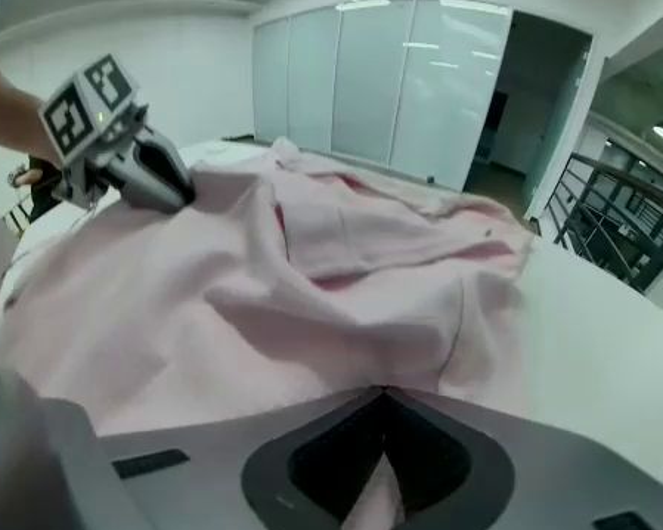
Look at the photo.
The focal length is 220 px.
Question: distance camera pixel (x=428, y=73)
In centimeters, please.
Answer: 217.8 centimeters

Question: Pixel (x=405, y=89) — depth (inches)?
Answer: 95.9 inches

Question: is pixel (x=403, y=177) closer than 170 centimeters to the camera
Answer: no

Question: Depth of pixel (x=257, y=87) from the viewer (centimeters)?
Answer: 351.3 centimeters

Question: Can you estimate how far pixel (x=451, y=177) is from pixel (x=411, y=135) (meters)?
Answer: 0.819 meters

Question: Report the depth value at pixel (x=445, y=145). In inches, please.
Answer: 99.6 inches

